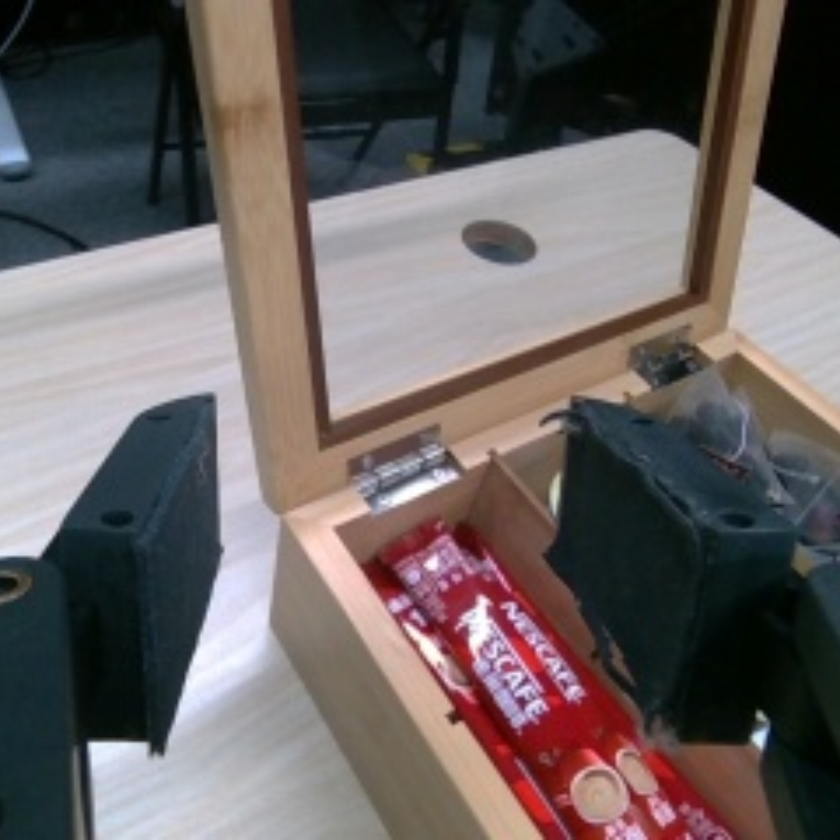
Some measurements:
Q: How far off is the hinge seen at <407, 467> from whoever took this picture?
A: 26.2 cm
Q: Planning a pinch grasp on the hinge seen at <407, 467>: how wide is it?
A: 1.9 cm
